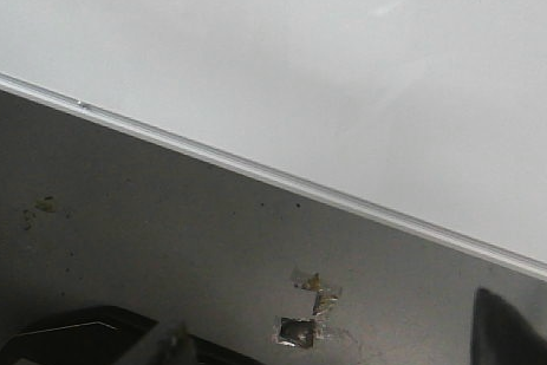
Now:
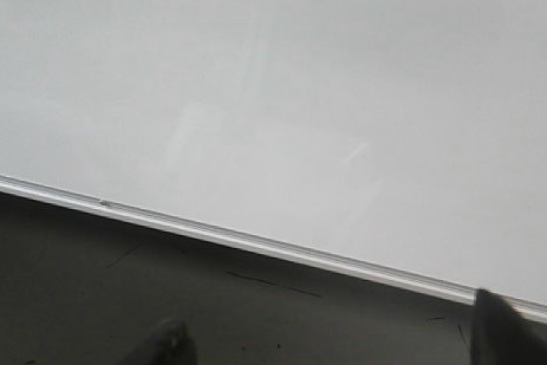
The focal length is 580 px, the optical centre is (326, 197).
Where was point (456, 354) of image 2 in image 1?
hidden
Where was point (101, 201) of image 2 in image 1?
[79, 102]
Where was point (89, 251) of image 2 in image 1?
hidden
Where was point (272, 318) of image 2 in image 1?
hidden
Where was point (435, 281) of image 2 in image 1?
[469, 239]
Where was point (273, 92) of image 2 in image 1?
[281, 1]
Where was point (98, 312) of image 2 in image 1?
[114, 154]
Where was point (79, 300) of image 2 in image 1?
[95, 139]
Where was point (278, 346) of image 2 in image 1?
[297, 206]
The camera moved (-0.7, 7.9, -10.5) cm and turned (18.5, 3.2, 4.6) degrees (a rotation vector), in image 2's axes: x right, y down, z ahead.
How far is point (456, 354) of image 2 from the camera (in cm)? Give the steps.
Match in image 1: hidden, so can't triangulate
Estimated depth ≈ 114.3 cm
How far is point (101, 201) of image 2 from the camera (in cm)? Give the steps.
Match in image 1: (79, 102)
Lens distortion: small
Without the rotation = (79, 102) rotated by (-18.5, -3.2, -4.6) degrees = (39, 313)
Parallax in y = 313 - 201 = 112 px
Pixels from centre = 313 - 197 = 116 px
Depth = (focal length × move down - pixels from centre × move ahead) / parallax = (580 × 7.9 - 116 × (-10.5)) / 112 = (4582 - (-1218)) / 112 = 5800 / 112 = 51.8 cm
